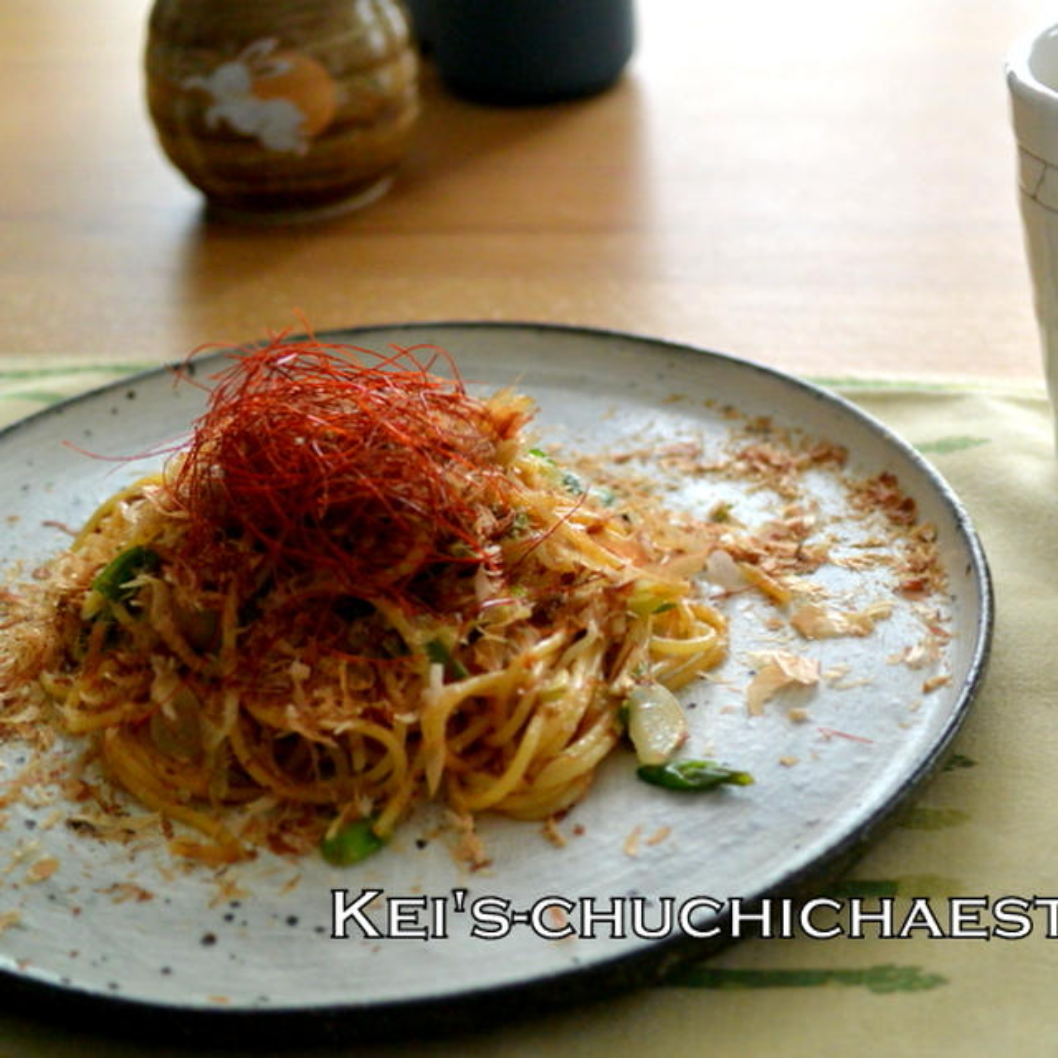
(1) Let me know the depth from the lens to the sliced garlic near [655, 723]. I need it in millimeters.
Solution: 457 millimeters
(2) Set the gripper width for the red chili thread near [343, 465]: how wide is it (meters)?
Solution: 0.071 meters
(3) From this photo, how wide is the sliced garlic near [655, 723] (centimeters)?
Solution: 1.2 centimeters
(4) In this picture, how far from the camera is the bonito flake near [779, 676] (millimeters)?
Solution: 465 millimeters
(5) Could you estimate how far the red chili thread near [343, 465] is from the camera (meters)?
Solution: 0.484 meters
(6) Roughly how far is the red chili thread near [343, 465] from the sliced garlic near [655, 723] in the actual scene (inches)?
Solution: 3.5 inches
